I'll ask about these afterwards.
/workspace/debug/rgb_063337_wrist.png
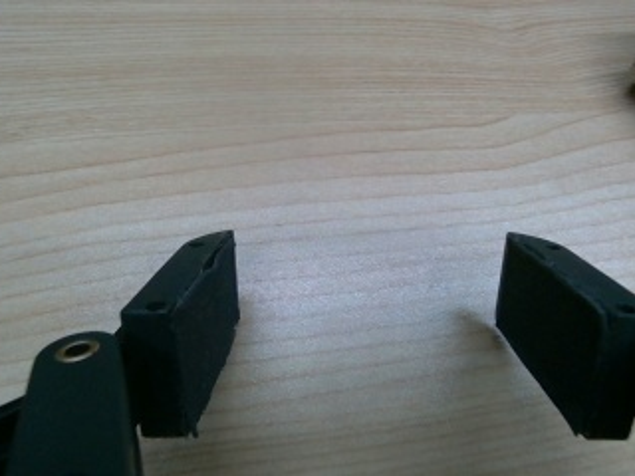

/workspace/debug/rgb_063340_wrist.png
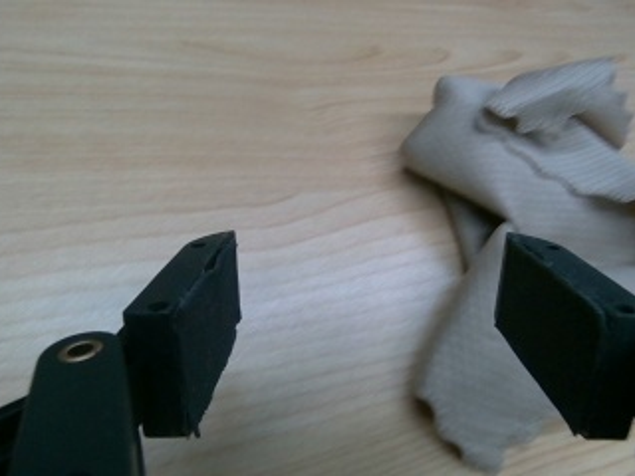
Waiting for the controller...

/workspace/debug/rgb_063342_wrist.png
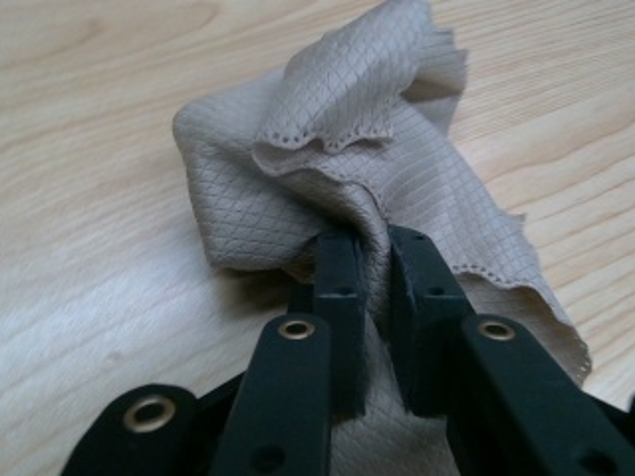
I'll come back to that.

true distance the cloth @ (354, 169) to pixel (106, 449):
6.7 cm.
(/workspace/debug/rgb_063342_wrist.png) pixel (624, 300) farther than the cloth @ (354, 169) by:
4.2 cm.
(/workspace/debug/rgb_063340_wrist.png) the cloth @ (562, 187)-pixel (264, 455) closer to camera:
Pixel (264, 455).
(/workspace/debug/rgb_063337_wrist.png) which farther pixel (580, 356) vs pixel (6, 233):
Pixel (6, 233).
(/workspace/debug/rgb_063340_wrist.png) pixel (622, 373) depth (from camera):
6.5 cm.
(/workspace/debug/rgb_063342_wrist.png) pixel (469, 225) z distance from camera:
10.6 cm.
